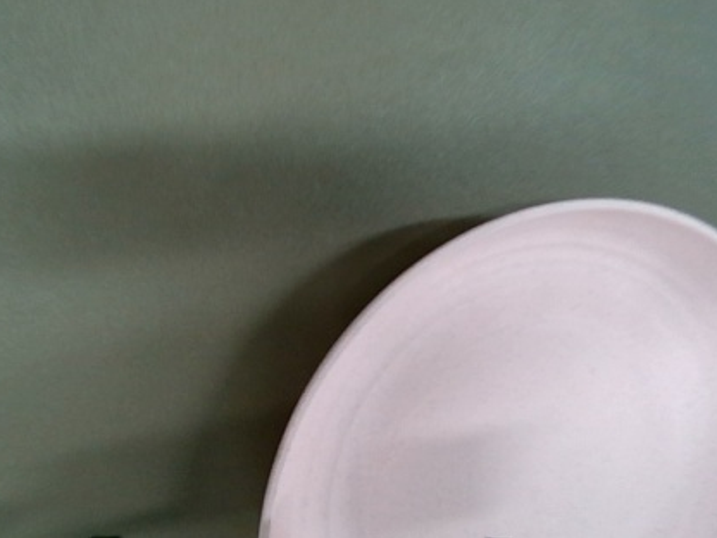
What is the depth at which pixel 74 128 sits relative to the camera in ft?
0.562

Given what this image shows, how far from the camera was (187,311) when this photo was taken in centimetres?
18.6

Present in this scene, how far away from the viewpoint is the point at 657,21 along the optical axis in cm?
22.9

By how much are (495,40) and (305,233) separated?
0.083 meters

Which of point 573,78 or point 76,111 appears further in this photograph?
point 573,78

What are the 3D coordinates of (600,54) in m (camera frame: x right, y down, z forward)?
(0.078, -0.069, 0.223)

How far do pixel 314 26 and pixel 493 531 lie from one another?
17.3 centimetres

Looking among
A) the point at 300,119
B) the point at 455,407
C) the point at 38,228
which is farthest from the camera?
the point at 455,407

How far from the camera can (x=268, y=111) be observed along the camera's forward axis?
188 mm

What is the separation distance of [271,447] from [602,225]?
0.122 m

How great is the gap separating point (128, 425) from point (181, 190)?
0.067 m

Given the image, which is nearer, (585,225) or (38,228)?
(38,228)

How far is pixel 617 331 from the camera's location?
233mm

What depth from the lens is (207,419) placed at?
0.629 ft

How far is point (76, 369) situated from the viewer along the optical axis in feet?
0.581

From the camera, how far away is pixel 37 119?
6.61 inches

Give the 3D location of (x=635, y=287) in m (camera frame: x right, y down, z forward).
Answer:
(0.093, 0.006, 0.227)

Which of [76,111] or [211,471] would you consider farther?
[211,471]

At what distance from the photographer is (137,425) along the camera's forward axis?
185 millimetres

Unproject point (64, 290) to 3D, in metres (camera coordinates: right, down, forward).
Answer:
(-0.077, 0.006, 0.174)

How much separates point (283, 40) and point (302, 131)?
0.024 metres

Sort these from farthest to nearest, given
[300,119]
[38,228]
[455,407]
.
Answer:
[455,407] > [300,119] > [38,228]

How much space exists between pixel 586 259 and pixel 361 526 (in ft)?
0.369
